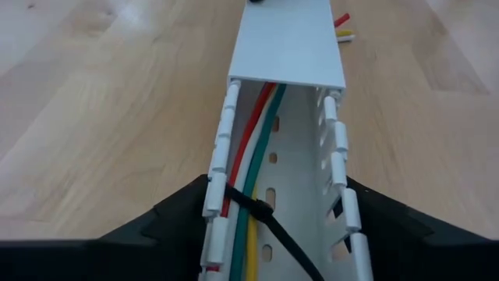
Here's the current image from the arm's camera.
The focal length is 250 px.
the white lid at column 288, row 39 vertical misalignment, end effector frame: Up 6.1 cm.
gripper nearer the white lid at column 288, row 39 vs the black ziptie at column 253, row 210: The black ziptie.
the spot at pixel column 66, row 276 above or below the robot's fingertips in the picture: Below.
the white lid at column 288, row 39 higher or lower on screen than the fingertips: Higher.
